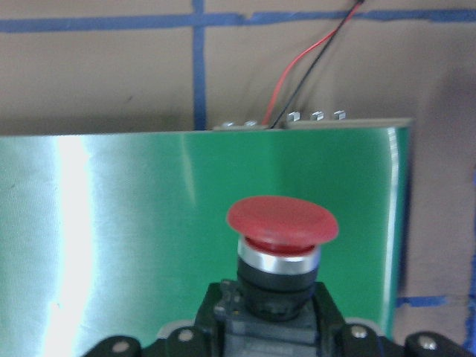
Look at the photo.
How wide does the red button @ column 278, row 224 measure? About 0.044 meters across.
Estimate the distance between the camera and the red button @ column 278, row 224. I'd estimate 0.131 meters.
